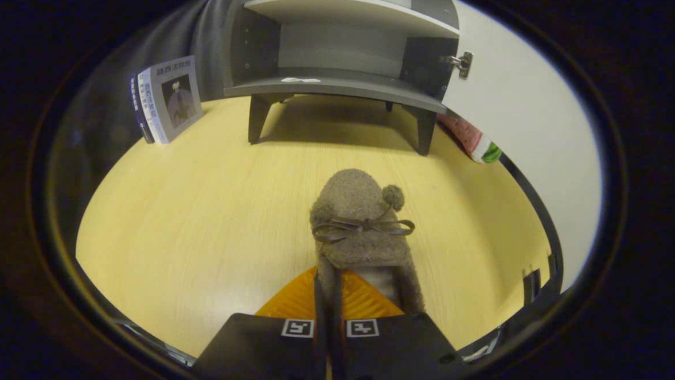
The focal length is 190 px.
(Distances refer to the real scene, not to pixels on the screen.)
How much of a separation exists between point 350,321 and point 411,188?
24.9cm

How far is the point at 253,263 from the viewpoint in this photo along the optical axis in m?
0.165

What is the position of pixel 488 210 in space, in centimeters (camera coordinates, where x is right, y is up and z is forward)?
(28.3, -3.9, 26.5)

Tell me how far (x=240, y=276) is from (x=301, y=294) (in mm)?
97

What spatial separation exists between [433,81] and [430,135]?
14.2 centimetres

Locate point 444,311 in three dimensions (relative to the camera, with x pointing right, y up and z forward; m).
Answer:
(0.122, -0.153, 0.141)

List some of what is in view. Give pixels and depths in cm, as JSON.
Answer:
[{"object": "shoe cabinet", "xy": [334, 87], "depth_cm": 22.9}]

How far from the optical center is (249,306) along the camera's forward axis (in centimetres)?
13.1

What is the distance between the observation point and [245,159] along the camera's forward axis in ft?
0.913

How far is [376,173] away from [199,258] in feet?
0.923

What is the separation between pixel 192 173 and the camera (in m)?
0.246

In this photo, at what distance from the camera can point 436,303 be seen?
0.490ft

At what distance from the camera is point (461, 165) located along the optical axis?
354 mm

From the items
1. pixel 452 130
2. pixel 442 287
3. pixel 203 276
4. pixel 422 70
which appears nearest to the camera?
pixel 203 276

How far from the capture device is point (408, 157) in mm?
338

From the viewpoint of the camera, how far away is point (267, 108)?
0.918 ft

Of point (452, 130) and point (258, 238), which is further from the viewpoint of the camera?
point (452, 130)

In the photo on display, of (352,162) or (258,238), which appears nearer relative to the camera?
(258,238)
